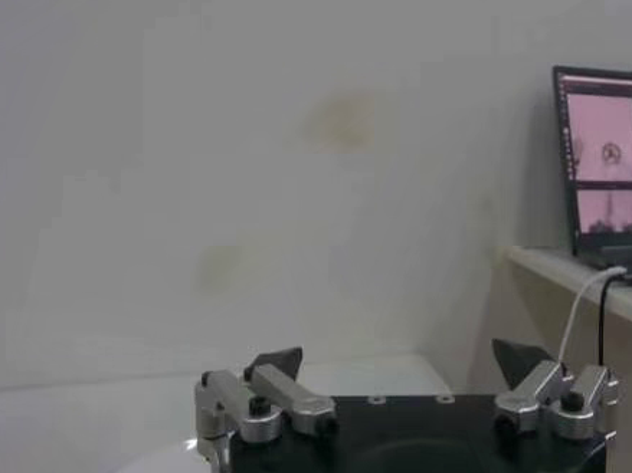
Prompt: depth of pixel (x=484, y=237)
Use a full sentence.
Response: The camera sees pixel (x=484, y=237) at a depth of 0.652 meters.

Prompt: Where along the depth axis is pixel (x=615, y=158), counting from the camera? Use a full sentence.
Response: Relative to the camera, pixel (x=615, y=158) sits at a depth of 0.580 meters.

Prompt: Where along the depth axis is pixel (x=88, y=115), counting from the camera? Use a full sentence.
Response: Pixel (x=88, y=115) has a depth from the camera of 0.558 meters.

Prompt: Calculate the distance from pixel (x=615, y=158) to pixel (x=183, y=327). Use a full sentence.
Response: Measured in 3D, the distance from pixel (x=615, y=158) to pixel (x=183, y=327) is 0.601 meters.

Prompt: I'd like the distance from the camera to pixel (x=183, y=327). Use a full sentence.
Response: The image puts pixel (x=183, y=327) at a depth of 0.620 meters.

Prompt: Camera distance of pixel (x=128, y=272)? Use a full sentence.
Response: In this image, the depth of pixel (x=128, y=272) is roughly 0.597 meters.

